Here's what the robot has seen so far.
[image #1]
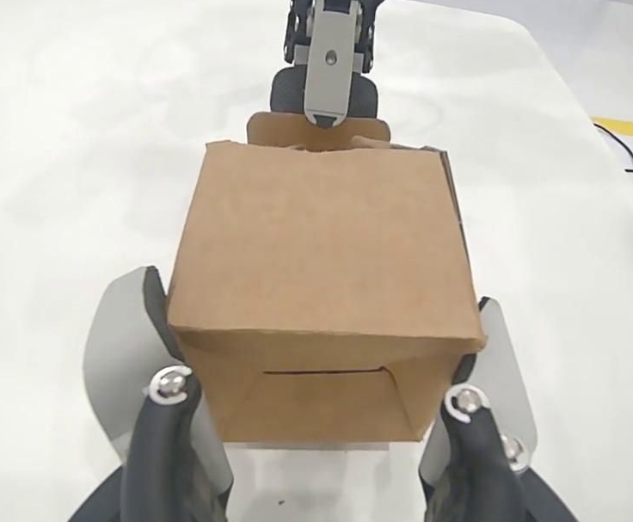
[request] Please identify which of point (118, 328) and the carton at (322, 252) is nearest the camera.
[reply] Point (118, 328).
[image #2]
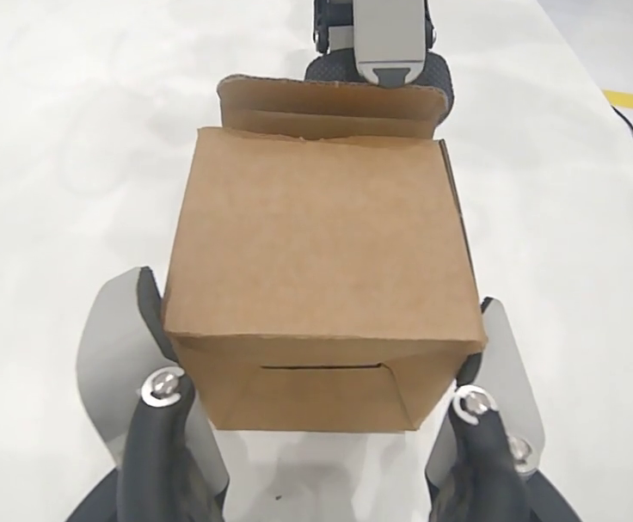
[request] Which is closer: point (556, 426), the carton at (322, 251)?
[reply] The carton at (322, 251).
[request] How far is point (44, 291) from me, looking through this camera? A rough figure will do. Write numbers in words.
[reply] Eighteen centimetres.
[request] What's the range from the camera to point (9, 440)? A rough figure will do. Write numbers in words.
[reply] Fifteen centimetres.
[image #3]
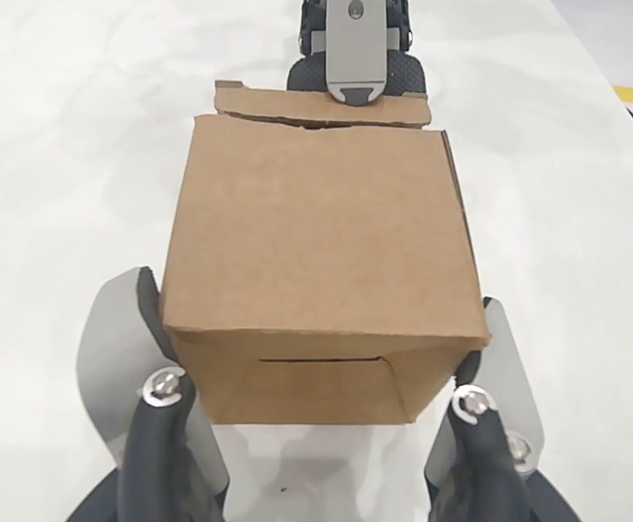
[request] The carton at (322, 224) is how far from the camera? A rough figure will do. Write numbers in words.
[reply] Eleven centimetres.
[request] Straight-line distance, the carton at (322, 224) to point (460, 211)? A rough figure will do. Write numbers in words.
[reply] Four centimetres.
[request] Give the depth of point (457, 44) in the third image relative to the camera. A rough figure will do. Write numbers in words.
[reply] Thirty-six centimetres.
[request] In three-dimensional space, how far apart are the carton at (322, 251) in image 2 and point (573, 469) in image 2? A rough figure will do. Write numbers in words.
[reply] Fifteen centimetres.
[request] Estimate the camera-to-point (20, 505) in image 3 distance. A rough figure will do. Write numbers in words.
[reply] Thirteen centimetres.
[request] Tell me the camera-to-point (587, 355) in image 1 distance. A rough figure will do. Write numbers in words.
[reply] Twenty-one centimetres.
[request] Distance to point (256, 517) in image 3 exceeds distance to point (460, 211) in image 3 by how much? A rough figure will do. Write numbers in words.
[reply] Two centimetres.
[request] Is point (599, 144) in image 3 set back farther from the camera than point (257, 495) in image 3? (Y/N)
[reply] Y.
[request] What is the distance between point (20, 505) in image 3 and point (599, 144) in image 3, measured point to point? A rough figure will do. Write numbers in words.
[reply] Thirty-nine centimetres.
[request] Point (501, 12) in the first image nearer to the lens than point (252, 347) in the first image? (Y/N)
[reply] N.
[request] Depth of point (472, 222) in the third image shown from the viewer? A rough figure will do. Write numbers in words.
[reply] Twenty-four centimetres.
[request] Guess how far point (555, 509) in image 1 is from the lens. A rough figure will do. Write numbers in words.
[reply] Seven centimetres.
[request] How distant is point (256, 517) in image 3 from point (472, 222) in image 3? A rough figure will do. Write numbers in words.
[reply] Nineteen centimetres.
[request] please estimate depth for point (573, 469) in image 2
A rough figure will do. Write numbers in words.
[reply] Sixteen centimetres.
